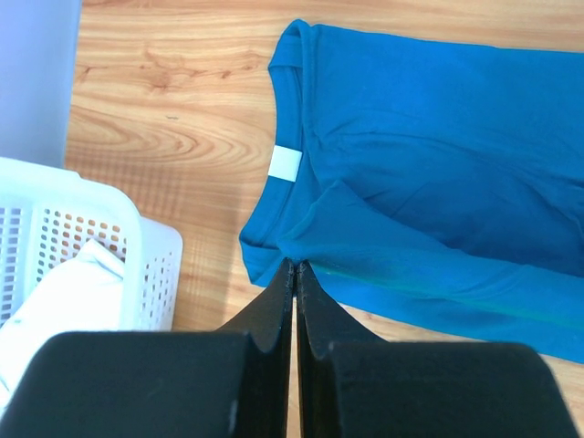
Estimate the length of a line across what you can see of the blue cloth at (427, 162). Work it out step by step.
Actual span: about 21.2 cm
Edge pixels: (409, 322), (441, 43)
Apparent span = sqrt((441 - 409)^2 + (322 - 43)^2) = 281 px
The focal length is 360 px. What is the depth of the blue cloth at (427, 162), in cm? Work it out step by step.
Depth = focal length * actual span / apparent span = 360 * 21.2 / 281 = 27.2 cm
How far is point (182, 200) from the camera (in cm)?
33.4
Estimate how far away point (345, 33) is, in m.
0.279
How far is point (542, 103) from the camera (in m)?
0.244
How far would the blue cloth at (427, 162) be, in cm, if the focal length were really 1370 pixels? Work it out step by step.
Depth = focal length * actual span / apparent span = 1370 * 21.2 / 281 = 103.4 cm
